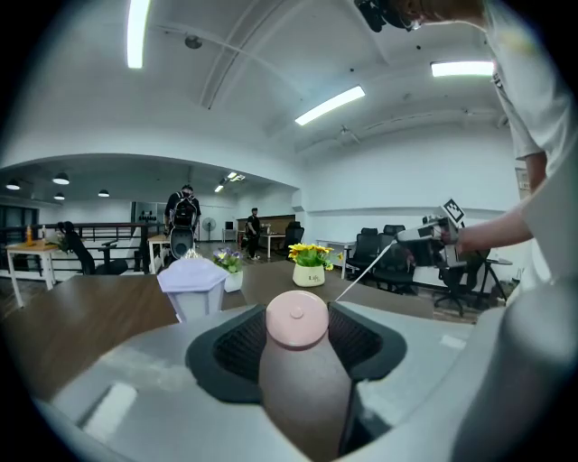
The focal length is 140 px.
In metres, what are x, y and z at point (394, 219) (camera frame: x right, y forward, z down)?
(1.965, 2.259, -0.281)

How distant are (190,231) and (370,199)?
3162 millimetres

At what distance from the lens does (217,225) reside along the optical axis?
17.202ft

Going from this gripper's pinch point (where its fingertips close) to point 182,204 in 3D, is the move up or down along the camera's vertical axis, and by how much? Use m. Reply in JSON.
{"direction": "up", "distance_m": 0.454}

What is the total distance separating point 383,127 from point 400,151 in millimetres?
583

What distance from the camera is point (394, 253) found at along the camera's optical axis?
5.686 ft

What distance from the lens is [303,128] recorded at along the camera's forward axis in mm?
2640

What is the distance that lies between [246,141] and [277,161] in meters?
0.88

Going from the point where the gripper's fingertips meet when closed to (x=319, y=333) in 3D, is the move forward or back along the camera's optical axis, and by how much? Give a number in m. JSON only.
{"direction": "back", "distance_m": 0.039}

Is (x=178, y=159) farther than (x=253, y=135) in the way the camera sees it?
No

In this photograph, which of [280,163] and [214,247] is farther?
[214,247]

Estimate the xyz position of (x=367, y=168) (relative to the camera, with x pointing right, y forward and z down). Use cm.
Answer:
(156.7, 247.5, -138.6)

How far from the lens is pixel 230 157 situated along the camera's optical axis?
2.38 metres

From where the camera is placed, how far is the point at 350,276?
100.73 inches

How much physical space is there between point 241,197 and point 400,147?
559.5 centimetres

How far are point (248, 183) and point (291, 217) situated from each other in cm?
269.1

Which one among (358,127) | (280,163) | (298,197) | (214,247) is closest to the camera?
(358,127)

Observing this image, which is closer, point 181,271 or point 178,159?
point 181,271

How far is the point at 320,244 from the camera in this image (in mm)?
3555

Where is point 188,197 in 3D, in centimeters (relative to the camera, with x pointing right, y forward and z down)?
(-145.8, 160.4, -52.2)

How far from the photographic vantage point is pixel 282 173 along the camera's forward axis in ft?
10.53

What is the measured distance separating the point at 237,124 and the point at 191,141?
1.06m

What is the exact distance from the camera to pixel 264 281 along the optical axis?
0.53 m

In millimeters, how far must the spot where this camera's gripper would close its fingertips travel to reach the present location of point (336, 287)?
436

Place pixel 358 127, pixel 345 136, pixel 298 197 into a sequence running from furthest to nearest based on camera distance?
pixel 298 197, pixel 345 136, pixel 358 127

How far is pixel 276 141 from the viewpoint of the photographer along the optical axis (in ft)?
9.93

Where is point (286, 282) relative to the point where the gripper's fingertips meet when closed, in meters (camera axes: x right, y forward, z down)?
(-0.030, 0.417, 0.142)
